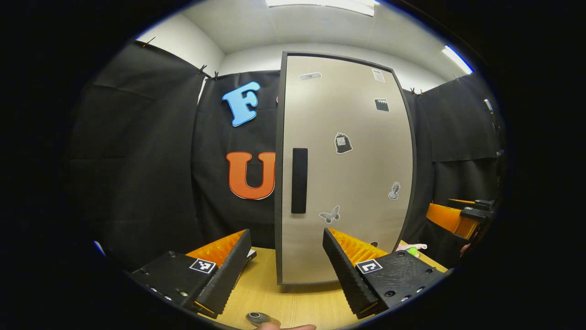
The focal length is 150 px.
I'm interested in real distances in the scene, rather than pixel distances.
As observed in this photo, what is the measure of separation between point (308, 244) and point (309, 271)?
0.112 metres

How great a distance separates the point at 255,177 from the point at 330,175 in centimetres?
52.9

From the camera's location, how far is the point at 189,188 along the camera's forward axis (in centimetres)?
69.5

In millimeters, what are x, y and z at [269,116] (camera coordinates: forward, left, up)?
(828, 140, 331)

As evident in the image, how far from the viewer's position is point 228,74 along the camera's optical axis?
34.52 inches

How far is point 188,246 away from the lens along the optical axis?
1.926 feet

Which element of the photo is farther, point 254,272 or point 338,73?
point 254,272

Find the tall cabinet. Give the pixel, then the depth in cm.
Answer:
[352, 151], 30.8 cm

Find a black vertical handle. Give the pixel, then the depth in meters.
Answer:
(299, 180), 0.298 meters

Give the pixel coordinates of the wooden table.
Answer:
[256, 285]

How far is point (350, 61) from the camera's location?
1.053 feet

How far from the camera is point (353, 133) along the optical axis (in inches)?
12.20

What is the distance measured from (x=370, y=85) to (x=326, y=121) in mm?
204

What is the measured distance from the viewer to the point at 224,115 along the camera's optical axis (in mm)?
813

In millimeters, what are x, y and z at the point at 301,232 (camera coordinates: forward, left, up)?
(302, -20, -173)

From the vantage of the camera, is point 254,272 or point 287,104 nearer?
point 287,104

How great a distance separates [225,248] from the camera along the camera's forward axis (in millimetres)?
87

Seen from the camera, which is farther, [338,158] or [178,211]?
[178,211]

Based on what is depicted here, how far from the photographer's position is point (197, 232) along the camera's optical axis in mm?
682

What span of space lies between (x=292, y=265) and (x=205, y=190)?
687 millimetres
